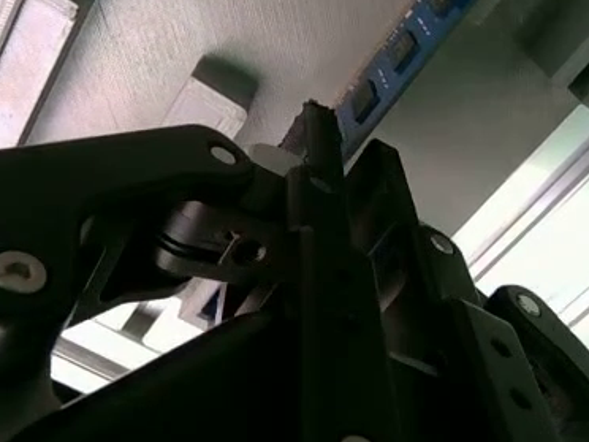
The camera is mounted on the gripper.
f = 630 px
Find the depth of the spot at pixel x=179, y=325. About 222 mm
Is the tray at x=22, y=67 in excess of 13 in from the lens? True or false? False
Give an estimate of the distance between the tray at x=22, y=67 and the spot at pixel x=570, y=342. About 140 mm
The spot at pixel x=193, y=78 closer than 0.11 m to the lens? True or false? False
